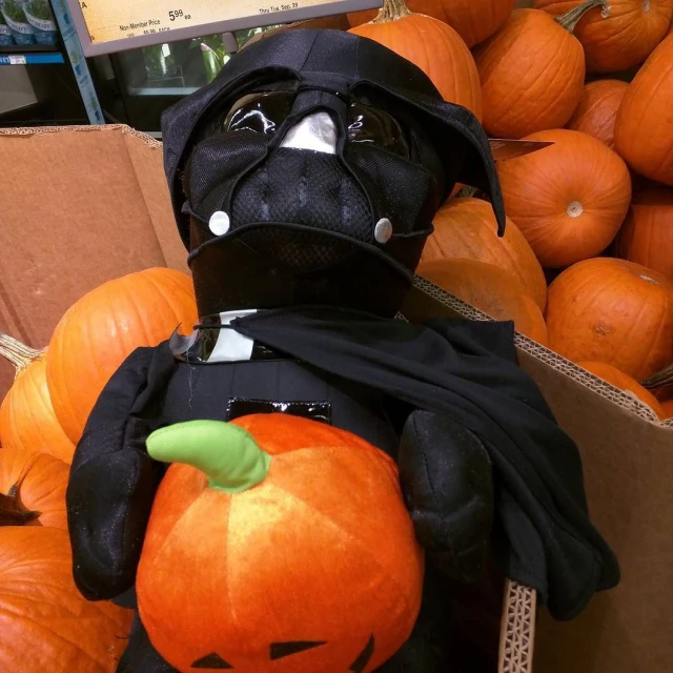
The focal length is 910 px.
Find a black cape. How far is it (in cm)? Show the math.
Position in the image: (490, 414)
Opposite edges: (307, 307), (616, 569)
Apparent span = √((616 − 307)² + (569 − 307)²) = 405 px
Actual span ≈ 36.0 cm
Distance from the camera = focal length × actual span ÷ apparent span = 910 × 36.0 ÷ 405 = 80.9 cm
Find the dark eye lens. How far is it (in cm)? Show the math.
Position in the image: (260, 113)
Opposite edges: (223, 124), (291, 103)
Apparent span = √((291 − 223)² + (124 − 103)²) = 71 px
Actual span ≈ 6.6 cm
Distance from the camera = focal length × actual span ÷ apparent span = 910 × 6.6 ÷ 71 = 84.6 cm
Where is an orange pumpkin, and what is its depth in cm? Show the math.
Position in the image: (111, 335)
Opposite edges: (53, 401), (175, 272)
Apparent span = √((175 − 53)² + (401 − 272)²) = 178 px
Actual span ≈ 22.4 cm
Distance from the camera = focal length × actual span ÷ apparent span = 910 × 22.4 ÷ 178 = 114.5 cm
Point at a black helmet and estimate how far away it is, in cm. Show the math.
Position in the image: (317, 171)
Opposite edges: (178, 216), (477, 124)
Apparent span = √((477 − 178)² + (216 − 124)²) = 313 px
Actual span ≈ 28.3 cm
Distance from the camera = focal length × actual span ÷ apparent span = 910 × 28.3 ÷ 313 = 82.3 cm
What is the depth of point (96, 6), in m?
1.307
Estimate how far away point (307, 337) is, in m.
0.804
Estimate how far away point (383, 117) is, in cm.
83.8
